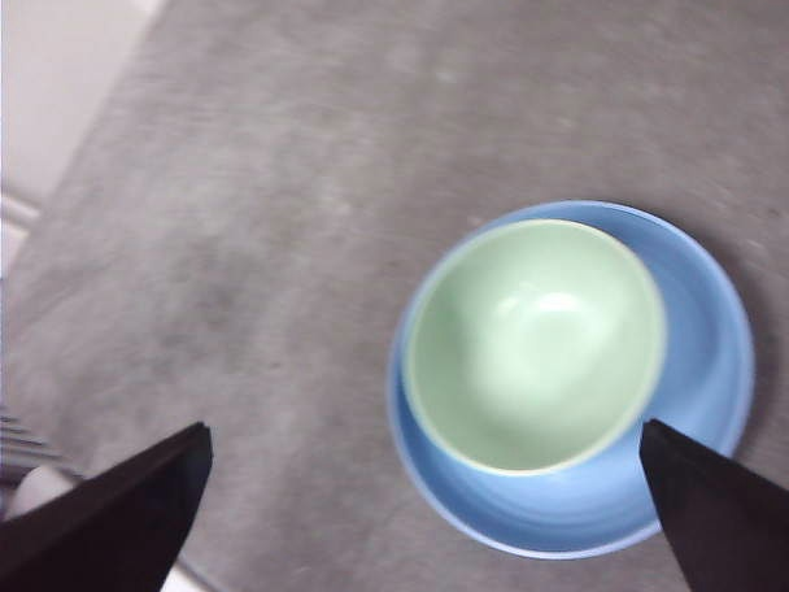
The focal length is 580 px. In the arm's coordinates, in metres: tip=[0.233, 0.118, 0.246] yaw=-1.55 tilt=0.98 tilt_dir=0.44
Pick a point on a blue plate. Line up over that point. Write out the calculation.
Blue plate: at (587, 509)
Spot straight below the gripper: (646, 537)
Error right in the image ≈ -0.031 m
Error up in the image ≈ 0.016 m
Image right, in the arm's axes = (cos(yaw), sin(yaw)) = (cos(-1.55), sin(-1.55)) = (0.021, -1.000)
Image up, in the arm's axes = (-sin(yaw), cos(yaw)) = (1.000, 0.021)
Move = error right × image right + error up × image up = -0.031 × (0.021, -1.000) + 0.016 × (1.000, 0.021) = (0.015, 0.031) m
Goal = tip + move = (0.233, 0.118) + (0.015, 0.031) = (0.248, 0.149) m
Distance to move = √(0.015² + 0.031²) = 0.034 m
Lined up to begin with (within 0.02 m)? 0.034 ≥ 0.02, so no
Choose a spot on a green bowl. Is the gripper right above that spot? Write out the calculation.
Green bowl: at (535, 336)
Spot straight below the gripper: (646, 537)
Error right in the image ≈ -0.049 m
Error up in the image ≈ 0.118 m
Image right, in the arm's axes = (cos(yaw), sin(yaw)) = (cos(-1.55), sin(-1.55)) = (0.021, -1.000)
Image up, in the arm's axes = (-sin(yaw), cos(yaw)) = (1.000, 0.021)
Move = error right × image right + error up × image up = -0.049 × (0.021, -1.000) + 0.118 × (1.000, 0.021) = (0.117, 0.051) m
Goal = tip + move = (0.233, 0.118) + (0.117, 0.051) = (0.350, 0.169) m
Distance to move = √(0.117² + 0.051²) = 0.128 m
Lined up (within 0.02 m)? 0.128 ≥ 0.02, so no
